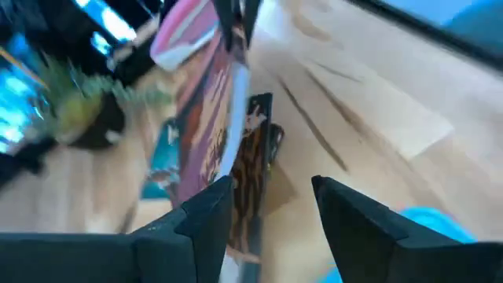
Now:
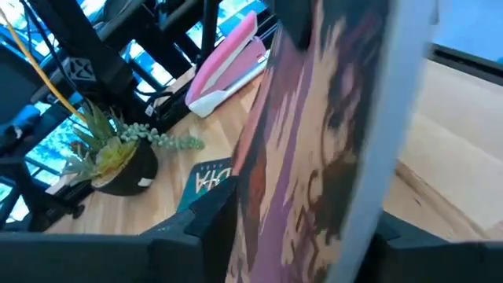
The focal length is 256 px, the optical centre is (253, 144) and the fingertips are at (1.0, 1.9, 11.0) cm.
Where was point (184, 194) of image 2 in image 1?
[156, 147]
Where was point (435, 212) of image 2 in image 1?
[374, 148]
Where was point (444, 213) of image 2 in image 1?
[378, 149]
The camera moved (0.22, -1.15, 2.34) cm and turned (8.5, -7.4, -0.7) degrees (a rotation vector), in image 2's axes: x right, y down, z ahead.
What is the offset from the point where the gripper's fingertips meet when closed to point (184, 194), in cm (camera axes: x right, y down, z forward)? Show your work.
Match in image 1: (156, 147)
Lens distortion: small, but the point shifts too little to triangulate reliably
Depth ≈ 34.4 cm
Right of the camera ≈ -9.4 cm
Down from the camera ≈ 6.8 cm
Offset = (right, down, depth) − fingertips = (-9.4, 6.8, 34.4) − (1.0, 1.9, 11.0) = (-10.4, 4.9, 23.4) cm
Between the fingers? no
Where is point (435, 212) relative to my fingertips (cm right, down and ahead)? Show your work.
Match in image 1: (374, 148)
Lens distortion: small
Corrected for the turn = (374, 148) rotated by (-8.5, 7.4, 0.7) degrees = (419, 190)
Shift in y = 190 − 212 = -22 px
Pixels from centre = 190 − 144 = 46 px
Depth = (focal length × move down − pixels from centre × move ahead) ÷ shift = (256 × (-1.15) − 46 × 2.34) ÷ (-22) = (-294.4 − 107.64) ÷ (-22) = -402.04 ÷ (-22) = 18.3 cm
Right of the camera ≈ 13.2 cm
Down from the camera ≈ 5.0 cm
Offset = (right, down, depth) − fingertips = (13.2, 5.0, 18.3) − (1.0, 1.9, 11.0) = (12.2, 3.1, 7.3) cm
Between the fingers? no
